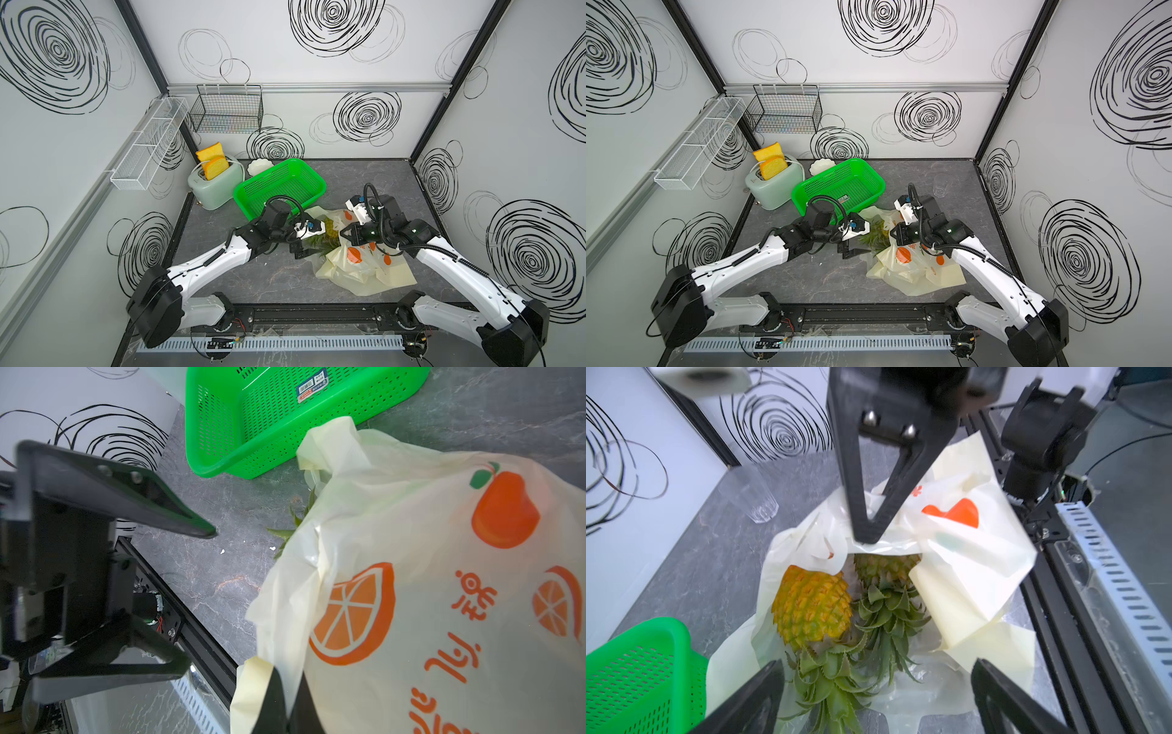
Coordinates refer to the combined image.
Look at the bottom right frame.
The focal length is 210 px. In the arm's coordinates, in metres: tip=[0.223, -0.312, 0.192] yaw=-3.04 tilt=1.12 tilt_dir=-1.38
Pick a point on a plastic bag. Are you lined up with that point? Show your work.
Plastic bag: at (966, 564)
Going straight down, the gripper lands at: (908, 697)
Gap right in the picture ≈ 0.058 m
Gap up in the picture ≈ 0.059 m
Picture right, in the arm's axes = (cos(yaw), sin(yaw)) = (cos(-3.04), sin(-3.04)) = (-0.995, -0.101)
Picture up, in the arm's axes = (-sin(yaw), cos(yaw)) = (0.101, -0.995)
Move = gap right · picture right + gap up · picture up = 0.058 · (-0.995, -0.101) + 0.059 · (0.101, -0.995) = (-0.052, -0.065) m
Target = tip + move = (0.223, -0.312) + (-0.052, -0.065) = (0.171, -0.377) m
Length of the move = √((-0.052)² + (-0.065)²) = 0.083 m
Lined up (within 0.02 m)? 0.083 ≥ 0.02, so no
